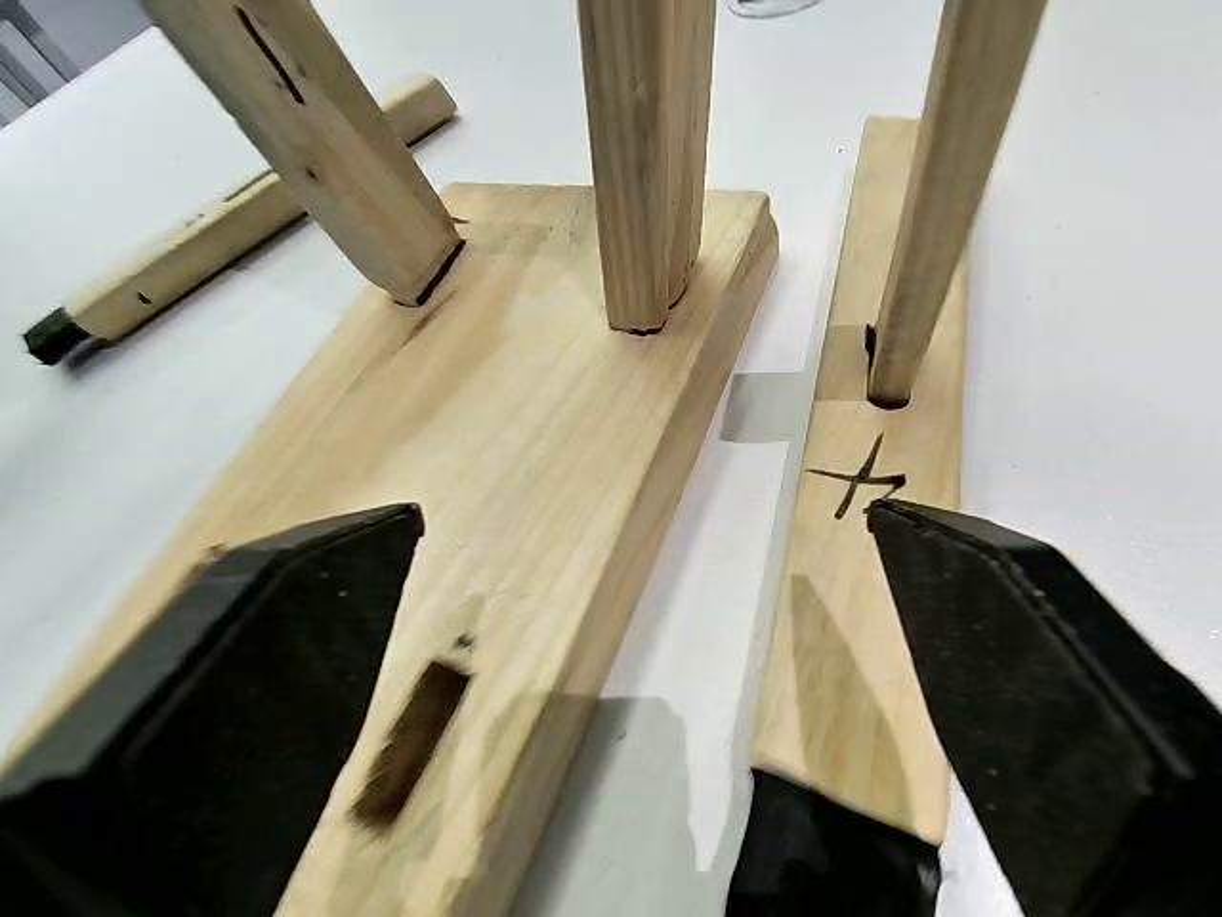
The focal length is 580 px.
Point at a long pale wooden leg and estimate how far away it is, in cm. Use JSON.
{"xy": [264, 56], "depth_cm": 14.8}
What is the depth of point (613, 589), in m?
0.141
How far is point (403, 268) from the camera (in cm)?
19.6
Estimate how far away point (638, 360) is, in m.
0.165
